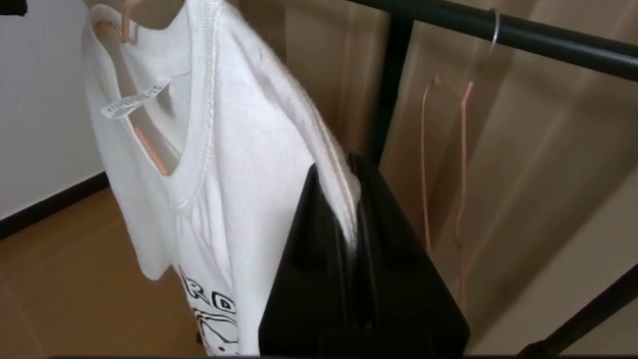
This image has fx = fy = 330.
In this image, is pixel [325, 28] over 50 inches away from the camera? No.
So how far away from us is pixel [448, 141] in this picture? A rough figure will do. 0.61 metres.
